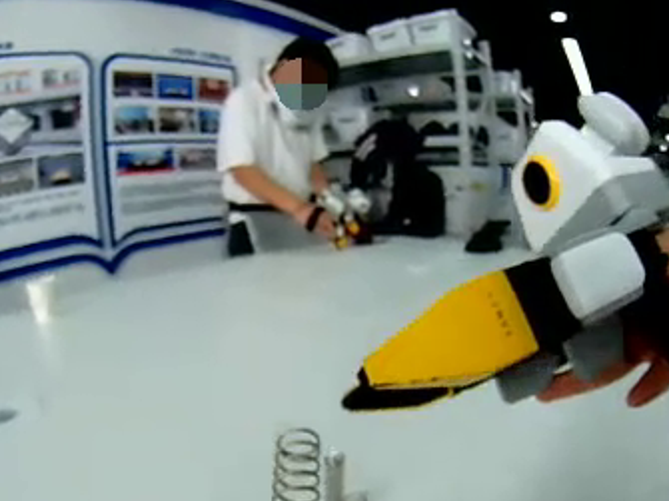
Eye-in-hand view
How far away does the spot at x=354, y=420 sit from the point where this was shot (metres)? Number only. Answer: 0.37
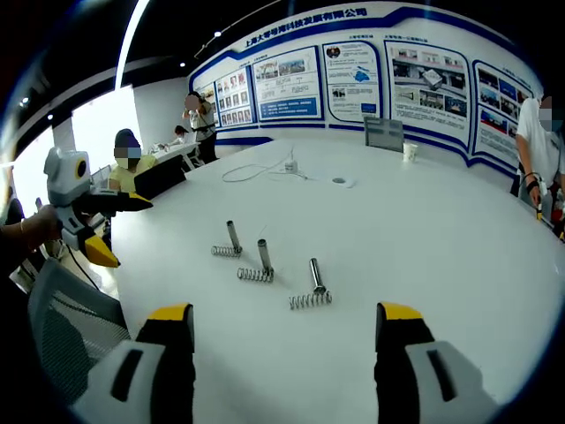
How far away does the spot at x=409, y=114 sit from the point where this was shot (metres)? Number only. Answer: 1.43
